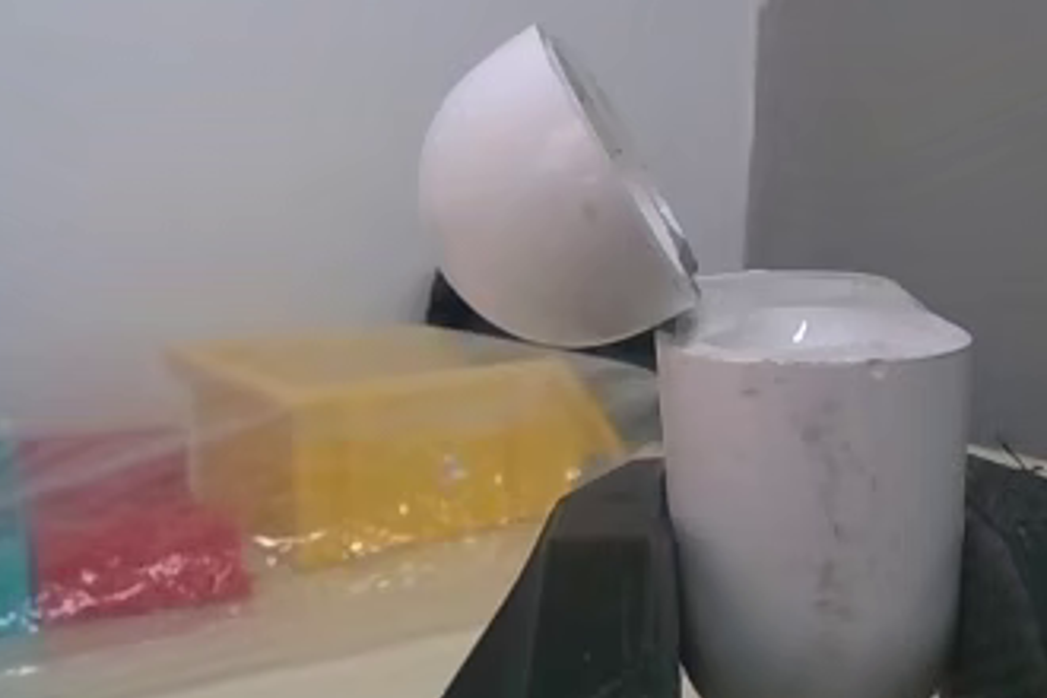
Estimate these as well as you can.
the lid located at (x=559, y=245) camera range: 7.8 cm
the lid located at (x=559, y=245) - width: 1.4 cm
